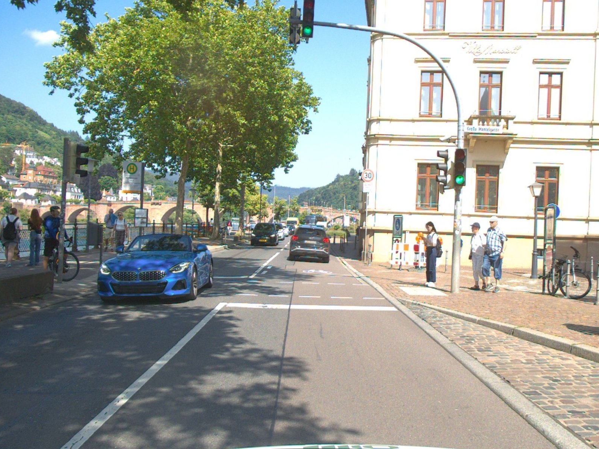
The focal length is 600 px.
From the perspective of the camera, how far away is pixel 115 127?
33.7 m

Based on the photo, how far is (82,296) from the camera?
43.6ft

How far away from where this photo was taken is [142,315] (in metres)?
10.2

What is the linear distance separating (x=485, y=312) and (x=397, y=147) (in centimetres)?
1891

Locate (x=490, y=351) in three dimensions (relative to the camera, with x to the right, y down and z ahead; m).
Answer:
(2.33, 1.48, 7.30)

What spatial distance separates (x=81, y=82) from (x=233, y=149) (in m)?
22.4

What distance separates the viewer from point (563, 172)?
27.1m

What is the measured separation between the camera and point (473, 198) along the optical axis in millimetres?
27748

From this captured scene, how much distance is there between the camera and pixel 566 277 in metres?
14.4

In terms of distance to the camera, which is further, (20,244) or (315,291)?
(20,244)

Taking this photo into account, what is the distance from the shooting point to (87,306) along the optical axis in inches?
457

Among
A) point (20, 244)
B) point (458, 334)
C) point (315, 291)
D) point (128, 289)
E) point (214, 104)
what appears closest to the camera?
point (458, 334)

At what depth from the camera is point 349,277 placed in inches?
743

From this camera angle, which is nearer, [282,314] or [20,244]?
[282,314]

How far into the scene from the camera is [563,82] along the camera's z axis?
2723 centimetres

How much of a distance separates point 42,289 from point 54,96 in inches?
873

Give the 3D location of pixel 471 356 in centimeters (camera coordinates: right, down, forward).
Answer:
(205, 150, 715)

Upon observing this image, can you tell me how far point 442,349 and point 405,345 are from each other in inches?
19.6

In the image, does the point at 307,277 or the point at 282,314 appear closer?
the point at 282,314

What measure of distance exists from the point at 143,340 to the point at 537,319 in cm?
579

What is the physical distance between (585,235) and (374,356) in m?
23.0

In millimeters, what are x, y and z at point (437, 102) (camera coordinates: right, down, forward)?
(6515, -5494, 28375)

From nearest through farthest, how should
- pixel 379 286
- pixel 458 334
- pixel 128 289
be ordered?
pixel 458 334
pixel 128 289
pixel 379 286
